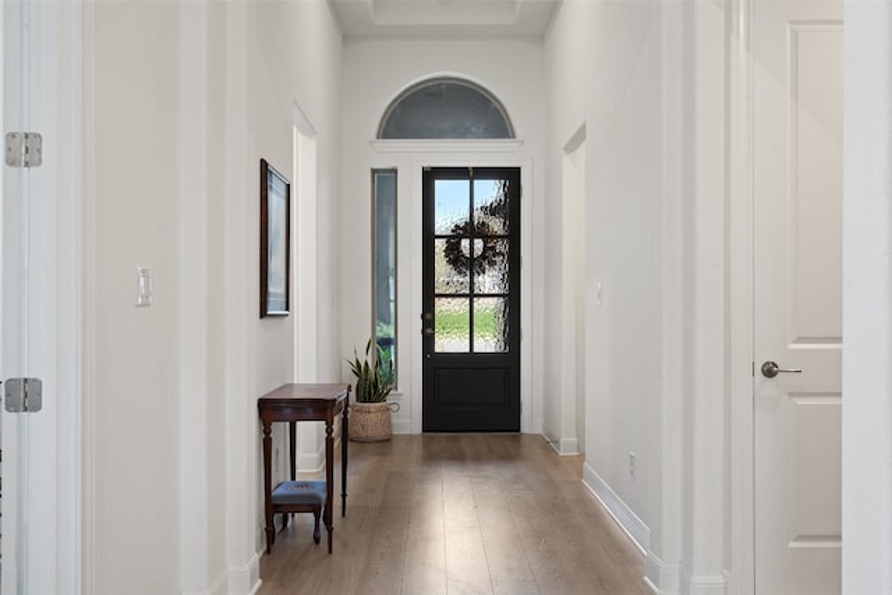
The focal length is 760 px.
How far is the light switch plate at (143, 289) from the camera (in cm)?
228.9
